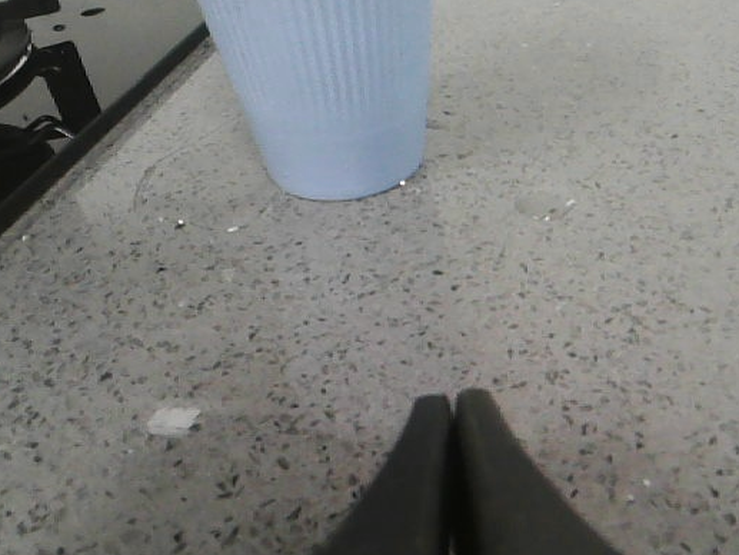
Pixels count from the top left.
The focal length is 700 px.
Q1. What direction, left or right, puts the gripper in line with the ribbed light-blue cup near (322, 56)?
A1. left

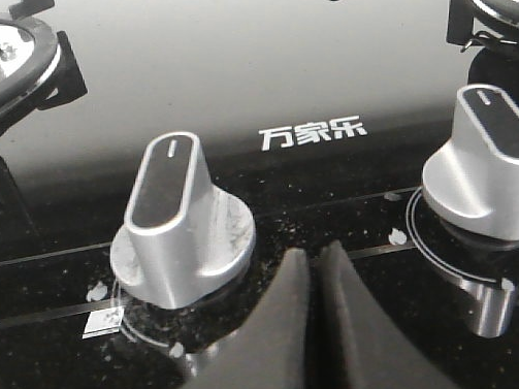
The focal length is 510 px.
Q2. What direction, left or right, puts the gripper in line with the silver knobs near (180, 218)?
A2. left

